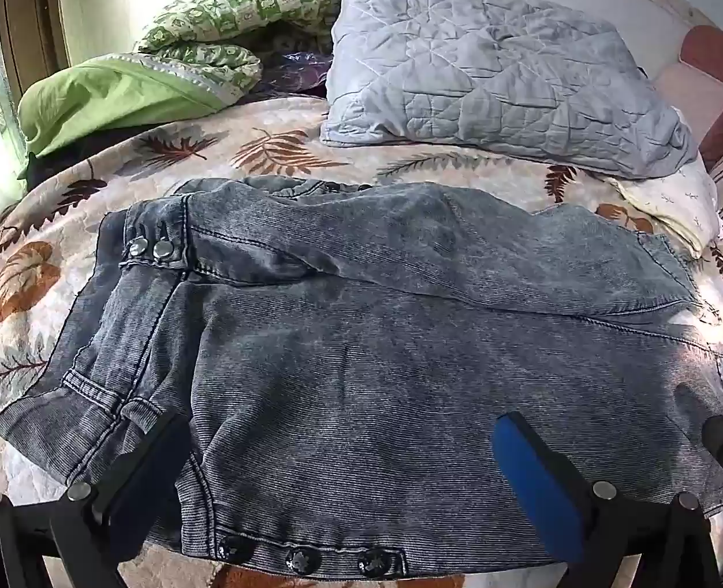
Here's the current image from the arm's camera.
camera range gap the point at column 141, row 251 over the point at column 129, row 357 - 4 cm
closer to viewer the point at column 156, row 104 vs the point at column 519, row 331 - The point at column 519, row 331
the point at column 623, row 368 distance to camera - 21 cm
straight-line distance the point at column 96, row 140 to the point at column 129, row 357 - 43 cm
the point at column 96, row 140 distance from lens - 39 cm
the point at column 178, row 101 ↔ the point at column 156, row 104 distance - 4 cm
